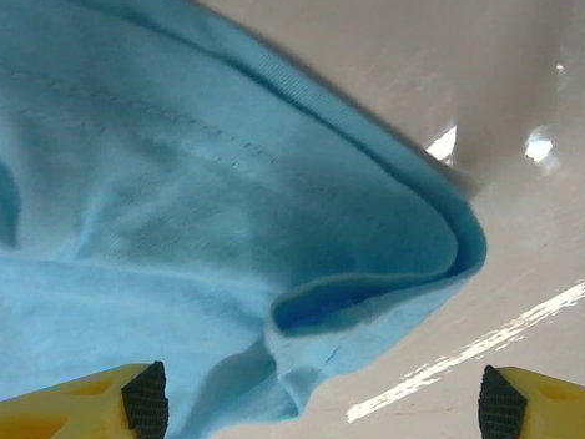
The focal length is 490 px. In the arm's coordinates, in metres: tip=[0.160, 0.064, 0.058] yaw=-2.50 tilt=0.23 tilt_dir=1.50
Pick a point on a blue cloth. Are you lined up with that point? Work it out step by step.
Blue cloth: at (394, 251)
Where the gripper would land: (345, 269)
Gap right in the picture ≈ 0.012 m
Gap up in the picture ≈ 0.002 m
Picture right, in the arm's axes = (cos(yaw), sin(yaw)) = (cos(-2.50), sin(-2.50)) = (-0.801, -0.598)
Picture up, in the arm's axes = (-sin(yaw), cos(yaw)) = (0.598, -0.801)
Move = gap right × picture right + gap up × picture up = 0.012 × (-0.801, -0.598) + 0.002 × (0.598, -0.801) = (-0.008, -0.009) m
New position = tip + move = (0.160, 0.064) + (-0.008, -0.009) = (0.152, 0.055) m
Length of the move = √((-0.008)² + (-0.009)²) = 0.012 m
Lined up (within 0.02 m)? 0.012 < 0.02, so yes
